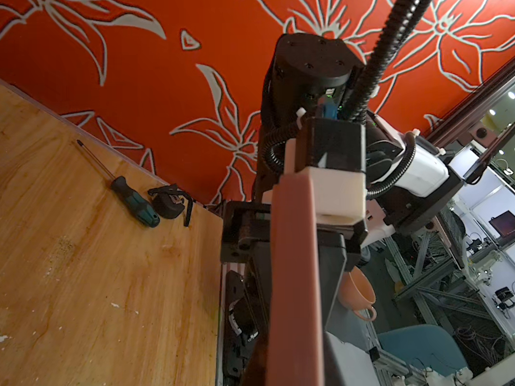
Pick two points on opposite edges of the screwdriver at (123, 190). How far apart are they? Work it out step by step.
True size ≈ 21.3 cm
Opposite edges: (77, 143), (157, 226)
Size in pixels = √((157 − 77)² + (226 − 143)²) = 115 px
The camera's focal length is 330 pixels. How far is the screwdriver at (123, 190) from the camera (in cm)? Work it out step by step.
Depth = focal length × true size ÷ size in pixels = 330 × 21.3 ÷ 115 = 61.1 cm
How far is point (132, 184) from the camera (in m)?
0.646
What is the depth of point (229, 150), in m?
0.791
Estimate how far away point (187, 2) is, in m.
0.616
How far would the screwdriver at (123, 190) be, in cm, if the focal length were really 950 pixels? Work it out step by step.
Depth = focal length × true size ÷ size in pixels = 950 × 21.3 ÷ 115 = 176.0 cm
